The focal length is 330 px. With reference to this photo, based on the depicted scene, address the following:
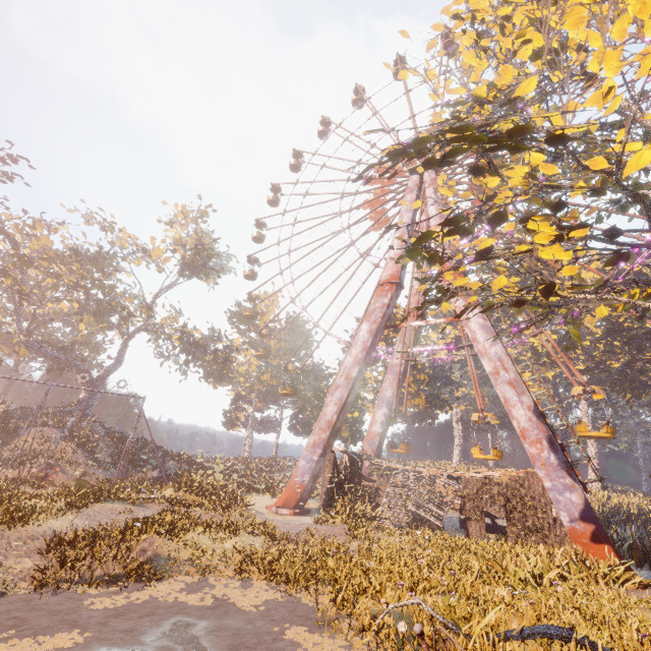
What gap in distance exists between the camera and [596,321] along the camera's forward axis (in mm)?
44156

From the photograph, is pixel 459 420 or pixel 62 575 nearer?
pixel 62 575

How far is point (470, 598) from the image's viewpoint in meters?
8.12

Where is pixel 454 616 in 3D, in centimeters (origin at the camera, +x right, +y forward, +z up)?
(277, 702, -628)

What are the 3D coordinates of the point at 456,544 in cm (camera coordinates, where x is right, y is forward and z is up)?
(558, 1390, -936)

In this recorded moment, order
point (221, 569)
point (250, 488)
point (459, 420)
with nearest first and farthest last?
1. point (221, 569)
2. point (250, 488)
3. point (459, 420)

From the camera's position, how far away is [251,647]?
251 inches

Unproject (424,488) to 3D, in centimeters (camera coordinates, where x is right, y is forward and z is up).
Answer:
(540, 1772, -889)

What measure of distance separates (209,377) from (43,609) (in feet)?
173

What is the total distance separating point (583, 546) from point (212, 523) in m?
14.4

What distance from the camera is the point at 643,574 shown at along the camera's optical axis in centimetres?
1353

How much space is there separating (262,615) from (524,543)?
13818 millimetres

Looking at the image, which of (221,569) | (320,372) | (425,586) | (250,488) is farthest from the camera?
(320,372)

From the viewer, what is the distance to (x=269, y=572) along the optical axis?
995cm

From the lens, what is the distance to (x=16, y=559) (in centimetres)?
860

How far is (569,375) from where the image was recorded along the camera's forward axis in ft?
64.3

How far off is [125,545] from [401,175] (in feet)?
115

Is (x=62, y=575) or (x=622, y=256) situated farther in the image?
(x=62, y=575)

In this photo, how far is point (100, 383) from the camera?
121ft

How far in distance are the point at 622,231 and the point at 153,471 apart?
37.1 metres

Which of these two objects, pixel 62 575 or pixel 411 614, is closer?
pixel 411 614

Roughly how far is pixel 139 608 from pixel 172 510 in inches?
299

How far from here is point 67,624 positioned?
21.1ft
